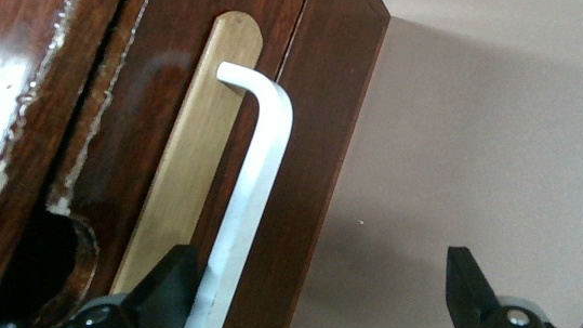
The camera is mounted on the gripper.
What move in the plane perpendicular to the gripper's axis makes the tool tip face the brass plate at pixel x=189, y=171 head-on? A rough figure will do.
Getting the TCP in line with the brass plate at pixel x=189, y=171 takes 5cm to the left and 4cm up.
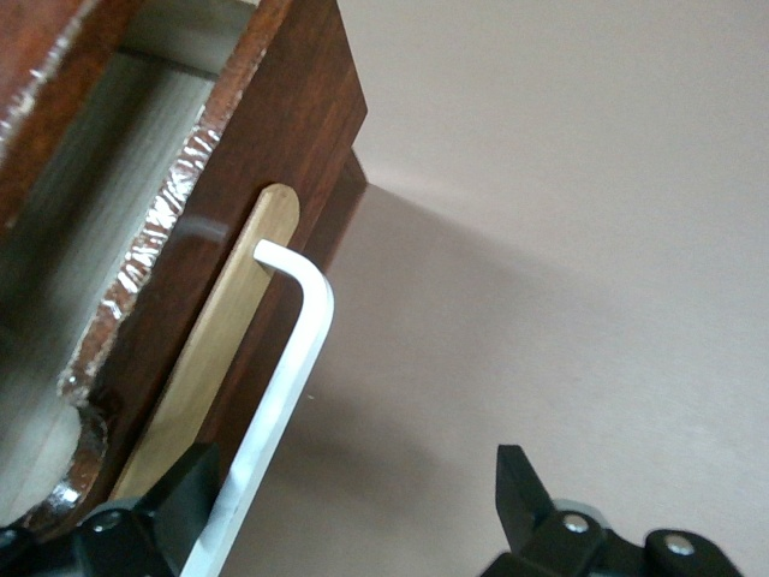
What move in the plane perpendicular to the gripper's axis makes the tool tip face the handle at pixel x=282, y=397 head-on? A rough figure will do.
Getting the TCP in line with the handle at pixel x=282, y=397 takes 2cm to the left and 3cm up.
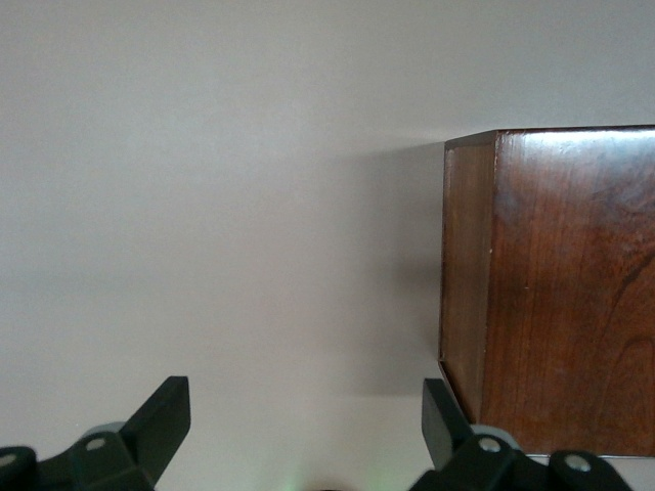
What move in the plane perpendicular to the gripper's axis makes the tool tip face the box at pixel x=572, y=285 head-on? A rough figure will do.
Getting the TCP in line with the box at pixel x=572, y=285 takes 25cm to the right and 1cm up.
